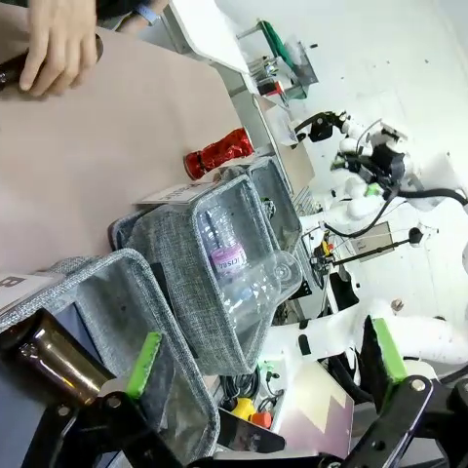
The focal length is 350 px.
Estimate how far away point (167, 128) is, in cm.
61.3
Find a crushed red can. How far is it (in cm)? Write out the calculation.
Location: (236, 145)
Opposite edges: (185, 168), (249, 139)
Size in the image = sqrt((249 - 185)**2 + (168 - 139)**2) = 70 px
Real size ~ 12.6 cm
Depth = focal length * real size / size in the image = 350 * 12.6 / 70 = 63.0 cm
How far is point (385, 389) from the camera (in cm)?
10.0
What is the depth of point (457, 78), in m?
2.03
